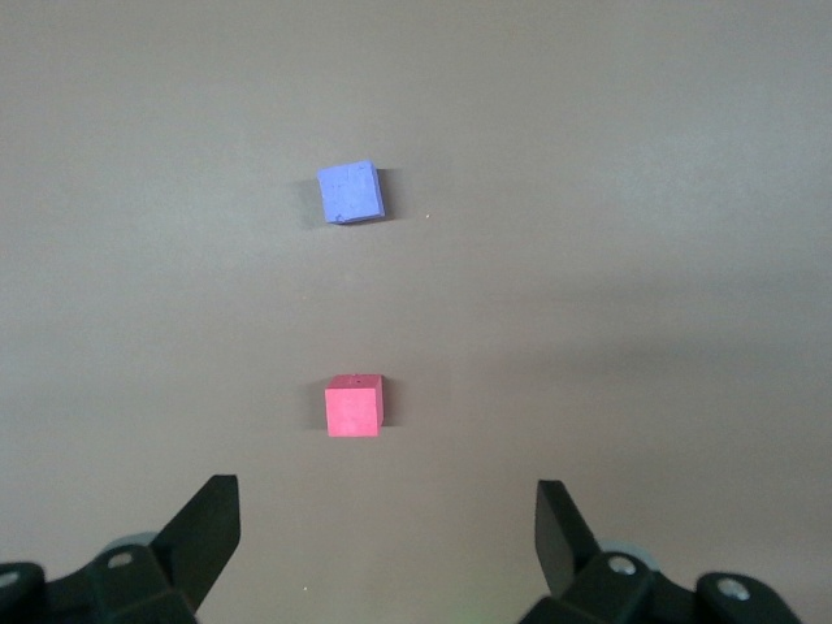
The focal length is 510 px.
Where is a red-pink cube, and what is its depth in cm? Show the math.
Pixel: (354, 395)
Endpoints: (354, 375), (354, 436)
Span in the image = 436 - 375 = 61 px
Real span ≈ 7.5 cm
Depth = focal length · real span / span in the image = 510 · 7.5 / 61 = 62.7 cm
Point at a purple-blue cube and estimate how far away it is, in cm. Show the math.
Pixel: (351, 191)
Endpoints: (323, 198), (379, 187)
Span in the image = √((379 - 323)² + (198 - 187)²) = 57 px
Real span ≈ 6.4 cm
Depth = focal length · real span / span in the image = 510 · 6.4 / 57 = 57.3 cm
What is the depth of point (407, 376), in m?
0.645
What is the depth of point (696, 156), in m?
0.593
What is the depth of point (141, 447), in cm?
67.2
